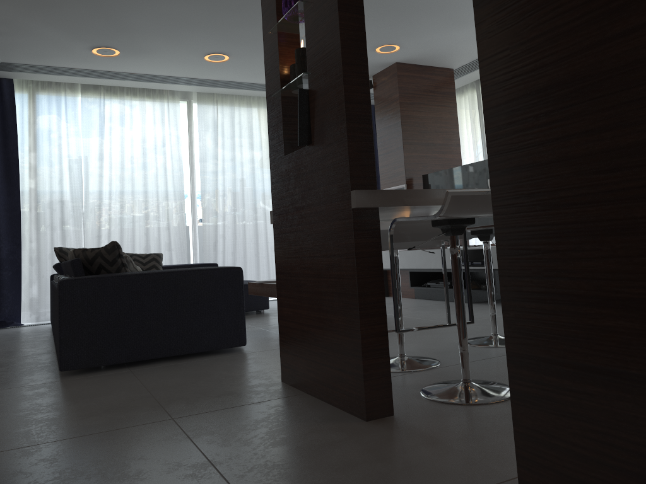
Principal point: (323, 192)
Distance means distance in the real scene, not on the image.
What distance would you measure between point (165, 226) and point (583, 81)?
19.3ft

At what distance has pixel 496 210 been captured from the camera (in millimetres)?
1290

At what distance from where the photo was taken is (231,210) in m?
6.77

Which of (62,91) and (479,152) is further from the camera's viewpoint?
(479,152)

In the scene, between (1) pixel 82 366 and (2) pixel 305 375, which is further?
(1) pixel 82 366

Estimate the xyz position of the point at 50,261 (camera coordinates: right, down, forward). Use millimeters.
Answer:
(-2876, 734, 5875)

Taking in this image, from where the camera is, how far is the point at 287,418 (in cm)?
191

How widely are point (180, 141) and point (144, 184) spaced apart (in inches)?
26.8

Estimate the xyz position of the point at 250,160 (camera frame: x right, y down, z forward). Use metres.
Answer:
(-0.91, -0.40, 6.95)

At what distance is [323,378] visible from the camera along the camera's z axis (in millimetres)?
2089

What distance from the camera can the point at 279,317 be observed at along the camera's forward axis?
2.47m

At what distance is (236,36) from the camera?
5077 millimetres

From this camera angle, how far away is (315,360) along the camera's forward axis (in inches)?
84.6

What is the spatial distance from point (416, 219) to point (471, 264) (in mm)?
3102

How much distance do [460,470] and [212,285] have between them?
2114mm

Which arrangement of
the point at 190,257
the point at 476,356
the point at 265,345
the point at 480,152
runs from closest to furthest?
1. the point at 476,356
2. the point at 265,345
3. the point at 190,257
4. the point at 480,152

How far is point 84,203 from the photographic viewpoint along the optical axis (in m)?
6.09

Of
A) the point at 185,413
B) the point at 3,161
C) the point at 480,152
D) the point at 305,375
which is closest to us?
the point at 185,413

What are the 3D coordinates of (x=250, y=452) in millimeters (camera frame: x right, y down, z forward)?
(-208, 749, 1606)

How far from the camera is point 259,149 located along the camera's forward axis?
23.1 feet

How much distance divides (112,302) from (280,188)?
4.11ft

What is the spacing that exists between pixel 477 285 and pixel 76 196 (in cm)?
429

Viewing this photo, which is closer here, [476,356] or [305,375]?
[305,375]
